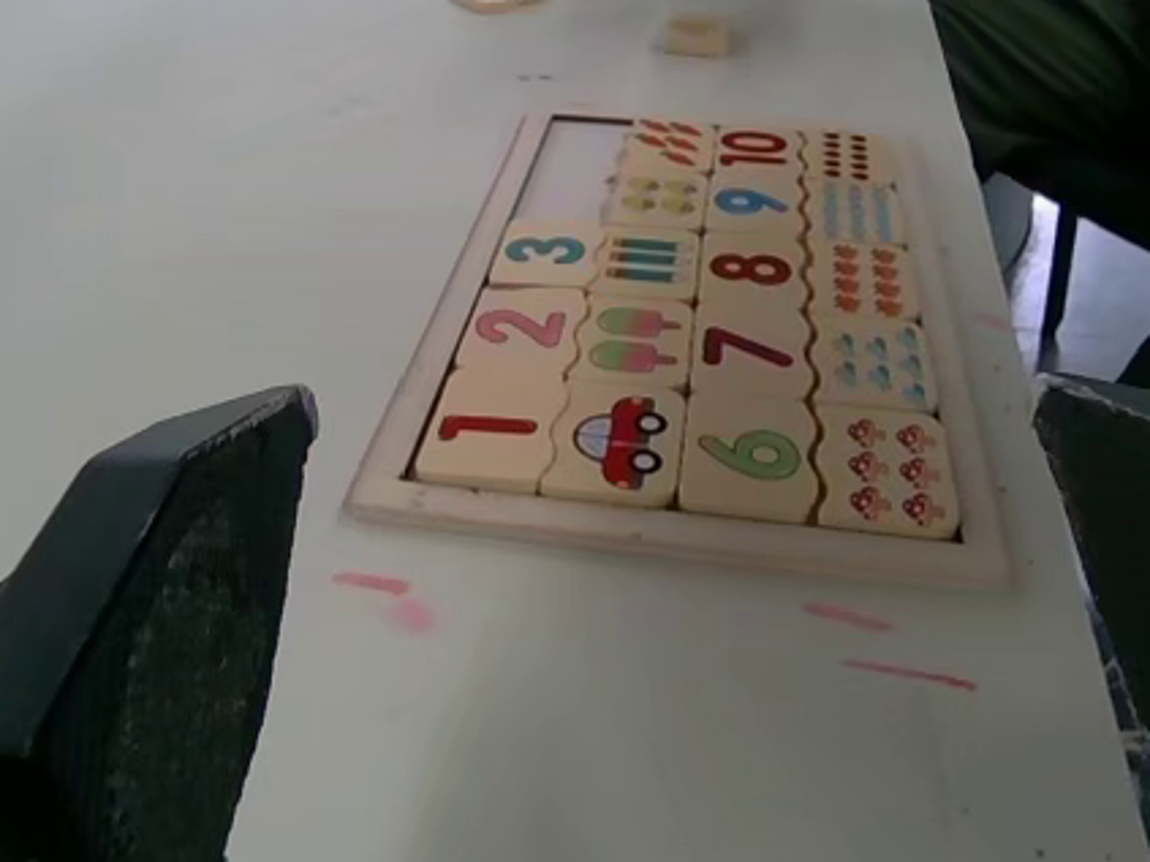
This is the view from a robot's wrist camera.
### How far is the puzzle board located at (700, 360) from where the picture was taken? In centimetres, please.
From where the picture was taken, the puzzle board located at (700, 360) is about 25.4 cm away.

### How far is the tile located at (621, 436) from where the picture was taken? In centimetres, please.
From where the picture was taken, the tile located at (621, 436) is about 23.2 cm away.

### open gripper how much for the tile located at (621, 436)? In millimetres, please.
From the image, the width of the tile located at (621, 436) is estimated at 27 mm.

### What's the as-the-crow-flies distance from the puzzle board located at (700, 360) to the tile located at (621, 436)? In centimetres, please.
The segment joining the puzzle board located at (700, 360) and the tile located at (621, 436) has a length of 3.3 cm.

